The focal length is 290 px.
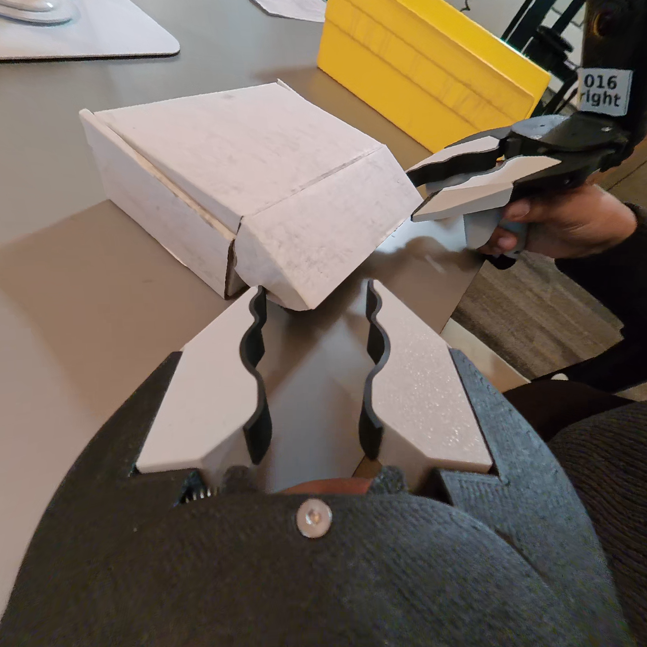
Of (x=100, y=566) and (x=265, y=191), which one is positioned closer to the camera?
(x=100, y=566)

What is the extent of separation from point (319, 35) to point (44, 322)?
60.2cm

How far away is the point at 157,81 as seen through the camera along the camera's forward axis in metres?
0.27

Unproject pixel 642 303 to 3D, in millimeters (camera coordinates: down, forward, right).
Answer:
(-19, 278, 298)

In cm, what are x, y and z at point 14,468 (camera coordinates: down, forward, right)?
(5.6, 11.3, -12.0)

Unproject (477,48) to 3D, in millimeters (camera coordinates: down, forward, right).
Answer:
(-422, 447, 236)

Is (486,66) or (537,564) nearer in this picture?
(537,564)

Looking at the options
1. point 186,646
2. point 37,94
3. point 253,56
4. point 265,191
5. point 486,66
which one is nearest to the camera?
point 186,646

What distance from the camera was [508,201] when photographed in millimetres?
204

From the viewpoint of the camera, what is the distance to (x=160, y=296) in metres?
0.17

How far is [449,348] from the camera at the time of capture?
0.10 m

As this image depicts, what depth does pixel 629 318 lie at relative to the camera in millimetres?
302

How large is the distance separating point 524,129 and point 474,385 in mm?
257

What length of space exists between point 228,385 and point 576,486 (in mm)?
215

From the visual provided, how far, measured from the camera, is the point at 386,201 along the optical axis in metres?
0.20

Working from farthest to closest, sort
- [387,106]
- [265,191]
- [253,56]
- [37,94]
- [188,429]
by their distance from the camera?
[387,106], [253,56], [37,94], [265,191], [188,429]

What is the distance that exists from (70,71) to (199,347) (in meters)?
0.30

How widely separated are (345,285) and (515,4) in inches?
291.99

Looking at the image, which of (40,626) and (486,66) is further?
(486,66)

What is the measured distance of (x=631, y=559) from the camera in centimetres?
15.5

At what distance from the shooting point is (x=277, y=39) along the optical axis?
16.21 inches

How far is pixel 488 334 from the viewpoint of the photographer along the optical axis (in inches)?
55.63
